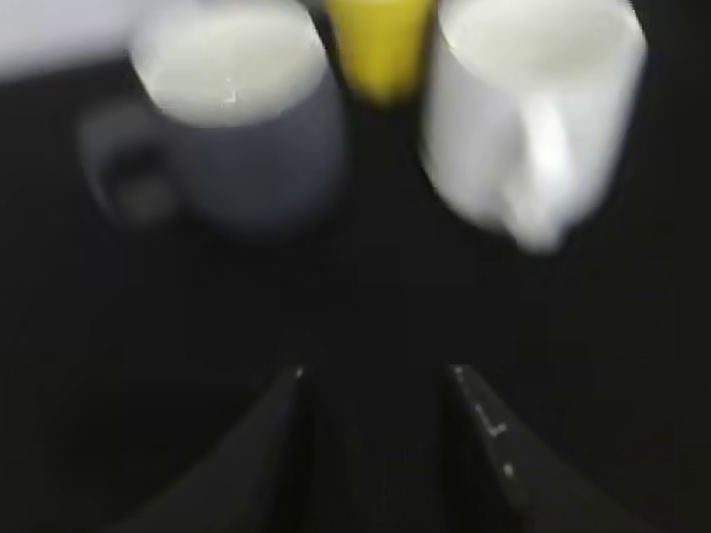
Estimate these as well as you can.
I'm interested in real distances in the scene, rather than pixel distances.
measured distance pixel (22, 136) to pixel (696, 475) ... 14 in
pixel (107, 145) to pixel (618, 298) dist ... 9 in
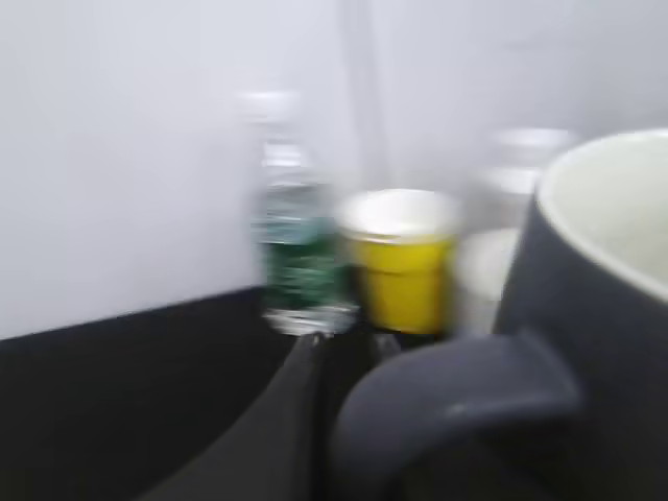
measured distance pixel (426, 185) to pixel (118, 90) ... 10 in
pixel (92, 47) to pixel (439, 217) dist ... 10 in
